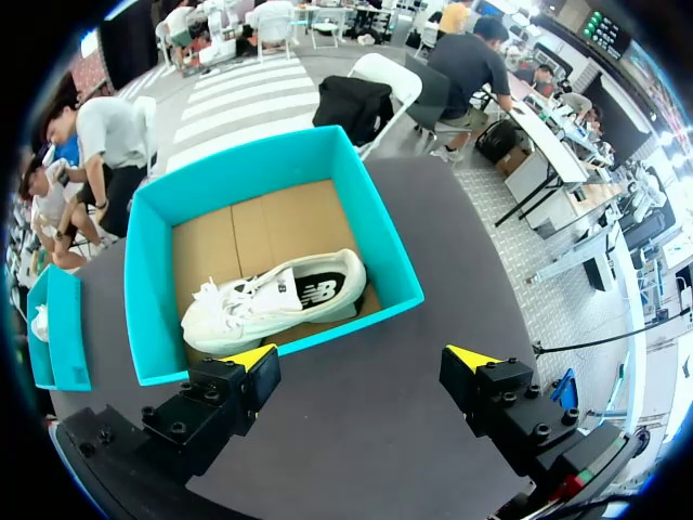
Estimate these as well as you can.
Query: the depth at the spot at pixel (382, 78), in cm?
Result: 80.2 cm
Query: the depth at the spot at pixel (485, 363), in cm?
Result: 8.1 cm
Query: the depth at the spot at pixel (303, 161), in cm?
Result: 36.5 cm
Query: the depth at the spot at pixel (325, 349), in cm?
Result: 33.9 cm
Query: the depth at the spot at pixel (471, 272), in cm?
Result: 43.4 cm
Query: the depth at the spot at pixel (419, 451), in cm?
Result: 29.9 cm
